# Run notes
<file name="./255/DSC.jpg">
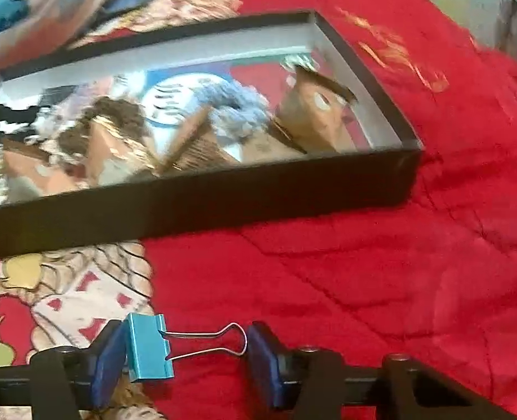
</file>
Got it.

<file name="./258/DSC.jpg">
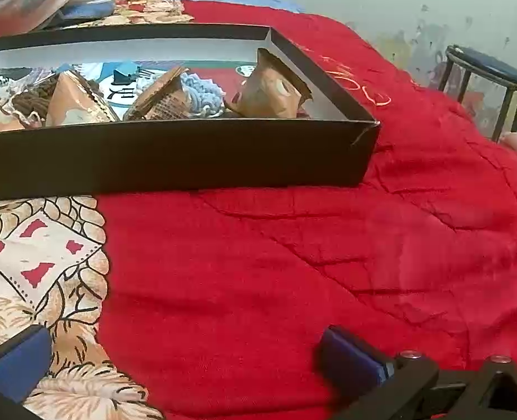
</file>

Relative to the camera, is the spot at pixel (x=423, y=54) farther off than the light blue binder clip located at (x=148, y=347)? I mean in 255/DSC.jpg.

Yes

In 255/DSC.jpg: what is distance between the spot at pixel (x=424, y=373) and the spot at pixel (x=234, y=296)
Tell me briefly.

That's roughly 12.4cm.

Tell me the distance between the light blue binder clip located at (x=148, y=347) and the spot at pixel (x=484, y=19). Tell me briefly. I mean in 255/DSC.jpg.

Just about 151.0cm.

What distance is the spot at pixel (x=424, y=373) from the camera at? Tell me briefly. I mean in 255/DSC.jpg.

That's 8.1cm.

